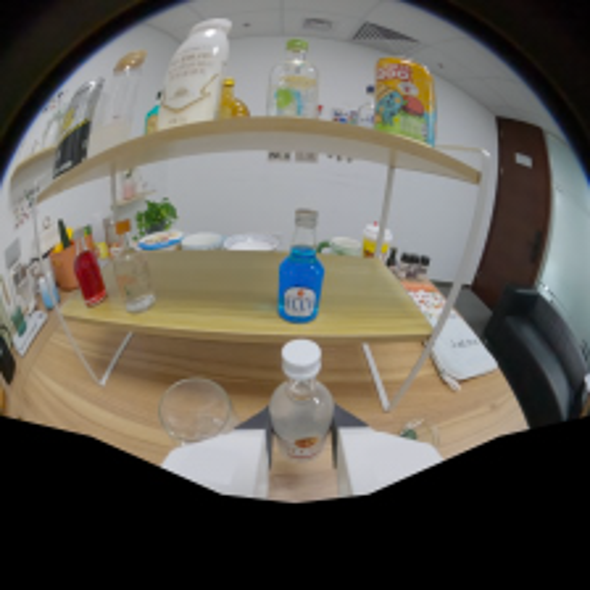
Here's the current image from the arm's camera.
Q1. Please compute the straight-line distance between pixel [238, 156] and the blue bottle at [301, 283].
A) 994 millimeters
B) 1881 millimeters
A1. B

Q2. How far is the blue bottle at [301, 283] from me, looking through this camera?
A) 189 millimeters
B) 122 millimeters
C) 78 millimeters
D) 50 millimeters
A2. A

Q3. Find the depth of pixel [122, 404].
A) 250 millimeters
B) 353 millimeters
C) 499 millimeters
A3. A

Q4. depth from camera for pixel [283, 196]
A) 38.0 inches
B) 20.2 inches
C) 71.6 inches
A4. C

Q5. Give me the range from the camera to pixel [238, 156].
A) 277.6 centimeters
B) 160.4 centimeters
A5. B

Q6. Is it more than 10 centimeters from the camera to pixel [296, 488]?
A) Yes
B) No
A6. A

